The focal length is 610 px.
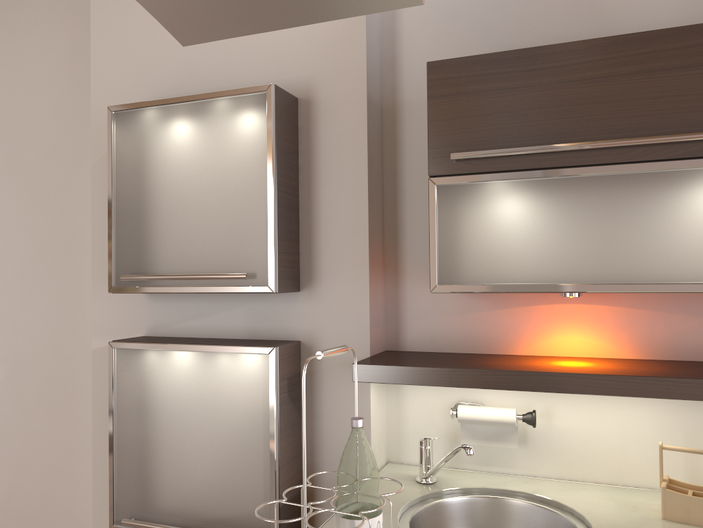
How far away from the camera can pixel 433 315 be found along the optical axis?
1.88 m

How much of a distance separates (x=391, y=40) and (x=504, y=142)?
0.65 metres

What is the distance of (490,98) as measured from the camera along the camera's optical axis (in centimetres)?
151

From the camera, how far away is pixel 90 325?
93.0 inches

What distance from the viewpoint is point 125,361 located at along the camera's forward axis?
191 cm

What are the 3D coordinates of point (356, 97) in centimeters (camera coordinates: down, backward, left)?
(-50, -182, -2)

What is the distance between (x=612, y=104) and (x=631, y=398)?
801 mm

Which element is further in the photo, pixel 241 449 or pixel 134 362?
pixel 134 362

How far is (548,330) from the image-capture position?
5.76 ft

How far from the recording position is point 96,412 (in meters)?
2.16

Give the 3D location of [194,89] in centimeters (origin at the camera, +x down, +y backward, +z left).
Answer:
(-58, -203, 52)

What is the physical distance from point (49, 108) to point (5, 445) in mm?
1392

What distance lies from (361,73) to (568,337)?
0.98 m

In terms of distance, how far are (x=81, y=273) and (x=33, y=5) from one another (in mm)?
1127

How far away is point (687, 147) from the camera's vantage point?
1.36 metres

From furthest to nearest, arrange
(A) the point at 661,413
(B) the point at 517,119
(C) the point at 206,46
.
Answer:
(C) the point at 206,46 > (A) the point at 661,413 > (B) the point at 517,119

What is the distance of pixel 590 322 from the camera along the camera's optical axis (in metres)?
1.72

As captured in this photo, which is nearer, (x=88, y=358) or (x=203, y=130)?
(x=203, y=130)

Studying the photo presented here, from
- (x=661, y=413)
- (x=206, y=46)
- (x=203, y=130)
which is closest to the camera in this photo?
(x=661, y=413)

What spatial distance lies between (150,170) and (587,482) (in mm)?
1586

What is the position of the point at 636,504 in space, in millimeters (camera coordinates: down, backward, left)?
(612, -1548, -724)

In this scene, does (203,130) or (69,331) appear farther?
(69,331)

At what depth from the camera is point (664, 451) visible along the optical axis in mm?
1645
